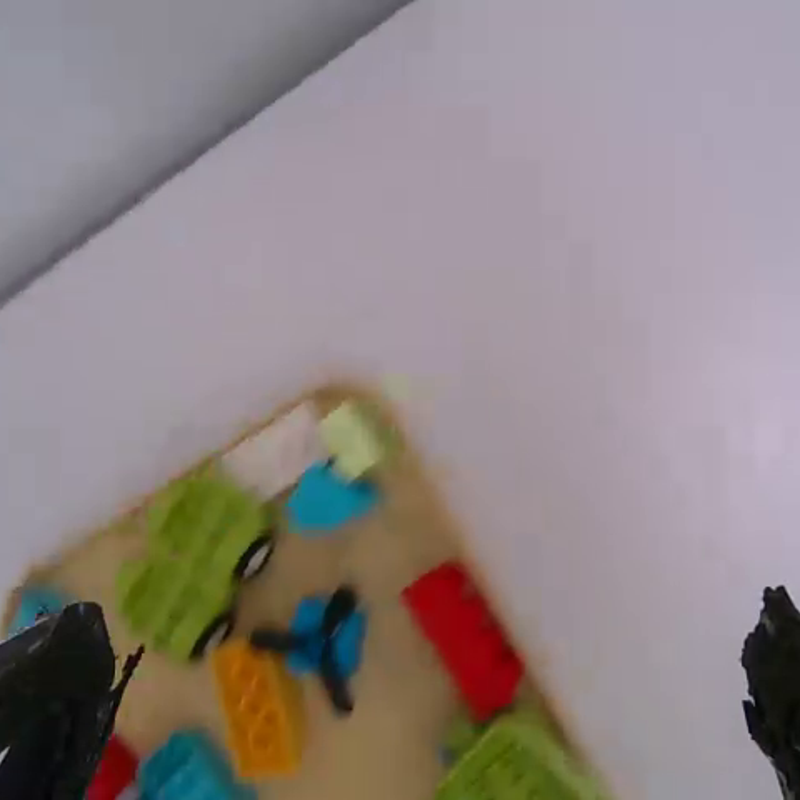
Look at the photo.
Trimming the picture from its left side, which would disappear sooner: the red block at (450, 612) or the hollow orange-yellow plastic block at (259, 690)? the hollow orange-yellow plastic block
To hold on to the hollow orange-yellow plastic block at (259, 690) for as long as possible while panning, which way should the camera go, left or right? left
